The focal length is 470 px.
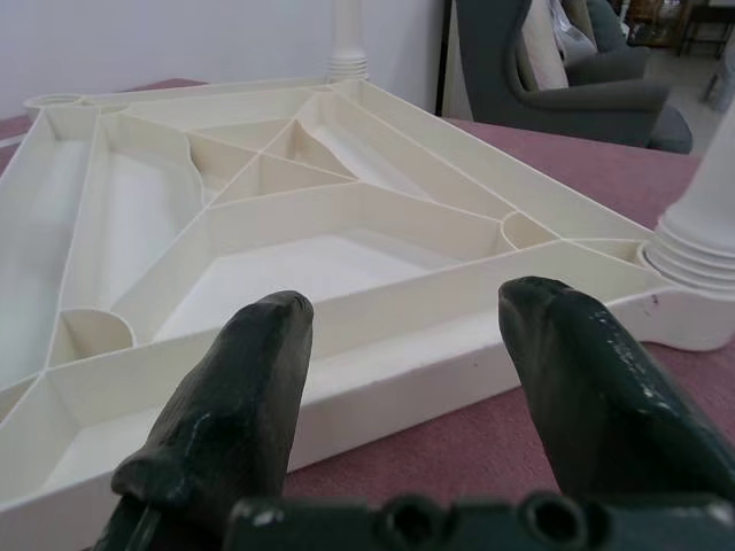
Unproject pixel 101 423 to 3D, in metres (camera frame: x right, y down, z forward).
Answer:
(-0.078, 0.045, 0.134)

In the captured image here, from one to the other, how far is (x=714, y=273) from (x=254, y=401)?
0.576 ft

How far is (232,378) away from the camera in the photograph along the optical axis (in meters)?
0.07

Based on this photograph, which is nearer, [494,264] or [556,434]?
[556,434]

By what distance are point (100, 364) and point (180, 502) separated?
0.305 feet

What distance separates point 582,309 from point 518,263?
100 mm

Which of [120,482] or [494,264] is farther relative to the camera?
[494,264]

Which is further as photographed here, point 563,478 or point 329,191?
point 329,191

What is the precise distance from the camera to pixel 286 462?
0.251ft

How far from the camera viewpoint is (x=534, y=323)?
8.4 centimetres

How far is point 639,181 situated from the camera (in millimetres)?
371

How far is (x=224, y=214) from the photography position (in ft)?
0.70

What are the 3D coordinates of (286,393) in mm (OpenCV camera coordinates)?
(-14, 20, 75)

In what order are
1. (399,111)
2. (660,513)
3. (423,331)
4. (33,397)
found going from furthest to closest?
(399,111) > (423,331) > (33,397) > (660,513)

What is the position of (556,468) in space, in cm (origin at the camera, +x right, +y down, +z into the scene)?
(3.1, 3.4, 7.8)

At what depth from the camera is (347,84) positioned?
41.0 cm

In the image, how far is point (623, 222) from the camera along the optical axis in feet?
0.64

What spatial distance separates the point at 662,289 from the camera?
168 millimetres

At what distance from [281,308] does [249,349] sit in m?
0.01

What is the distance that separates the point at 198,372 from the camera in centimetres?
6.7

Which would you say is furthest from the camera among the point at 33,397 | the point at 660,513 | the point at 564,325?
the point at 33,397

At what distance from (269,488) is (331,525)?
0.065 ft

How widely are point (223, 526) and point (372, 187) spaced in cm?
19.1
